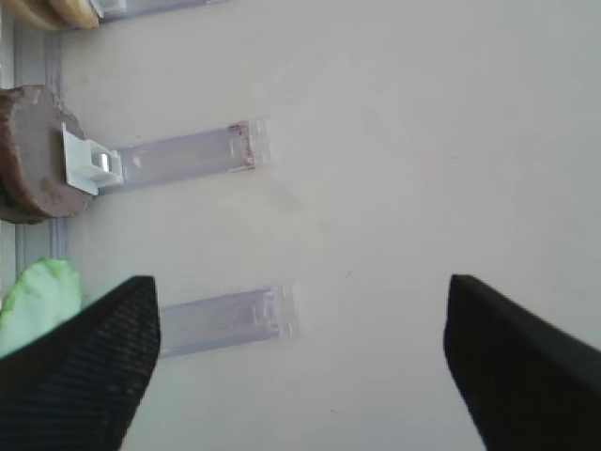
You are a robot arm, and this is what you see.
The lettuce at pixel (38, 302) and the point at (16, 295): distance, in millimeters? 17 mm.
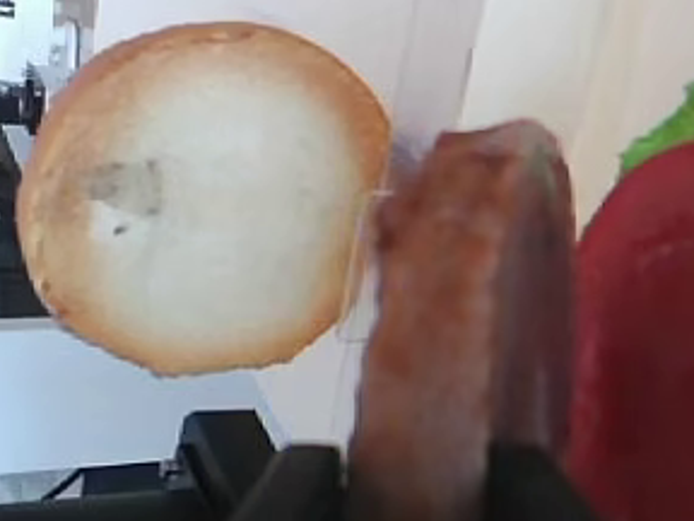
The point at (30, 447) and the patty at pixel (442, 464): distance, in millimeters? 932 mm.
